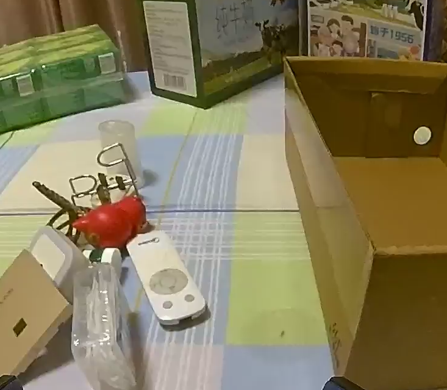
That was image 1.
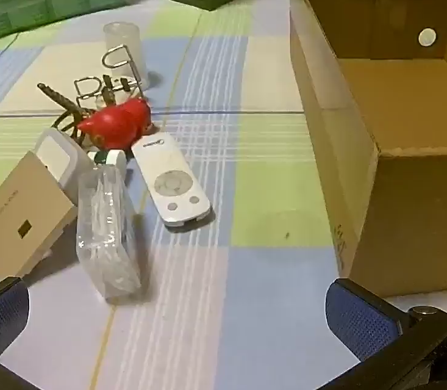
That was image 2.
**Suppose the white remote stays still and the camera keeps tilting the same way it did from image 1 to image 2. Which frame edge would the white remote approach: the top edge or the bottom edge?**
the top edge

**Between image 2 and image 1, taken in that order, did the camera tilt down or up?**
up

